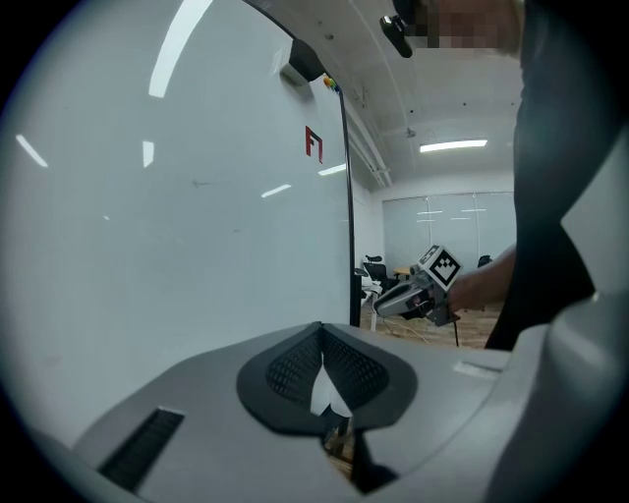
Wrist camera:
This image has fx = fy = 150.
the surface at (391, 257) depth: 130 in
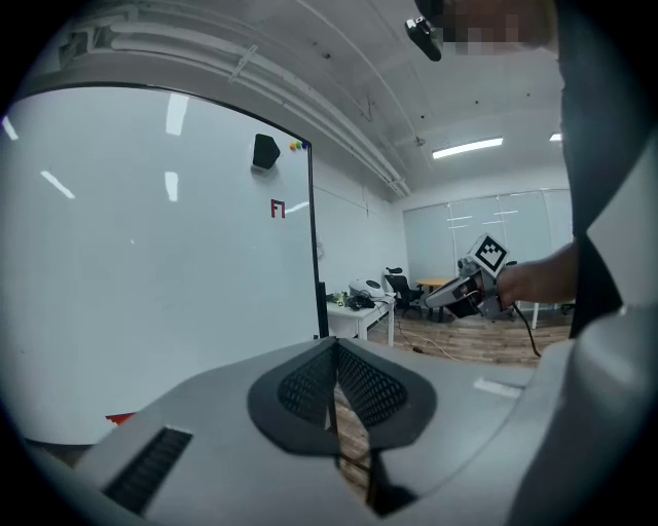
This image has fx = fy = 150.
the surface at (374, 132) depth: 77 in
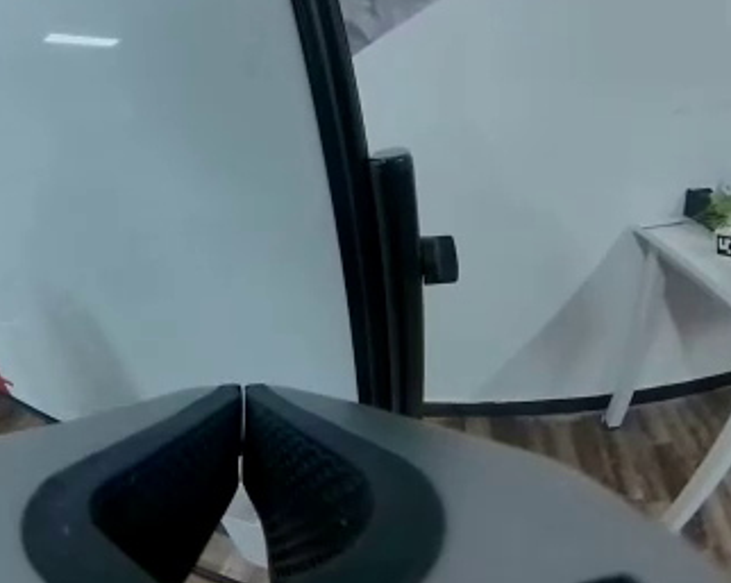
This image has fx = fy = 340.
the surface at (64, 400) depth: 13 in
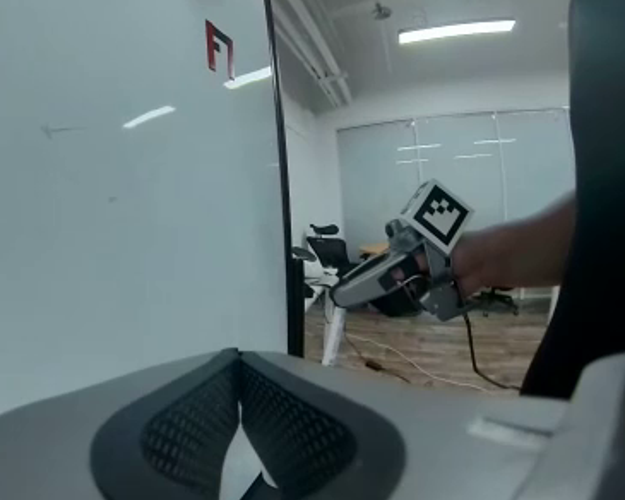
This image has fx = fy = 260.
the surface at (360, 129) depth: 136 in
